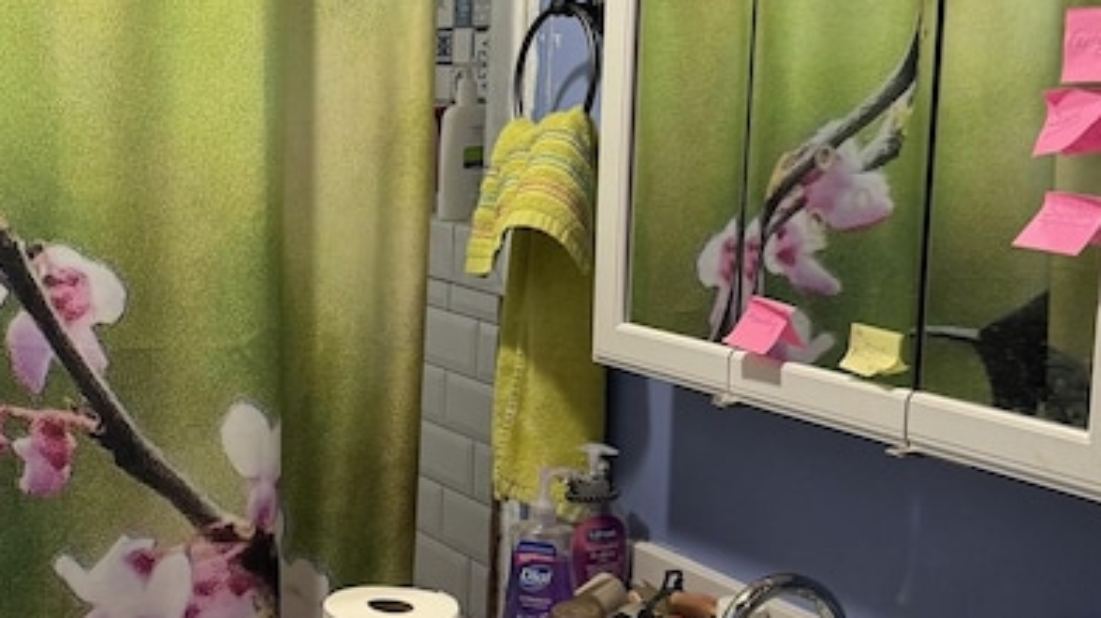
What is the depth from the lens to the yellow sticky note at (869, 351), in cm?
141.9
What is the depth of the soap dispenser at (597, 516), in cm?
176.0
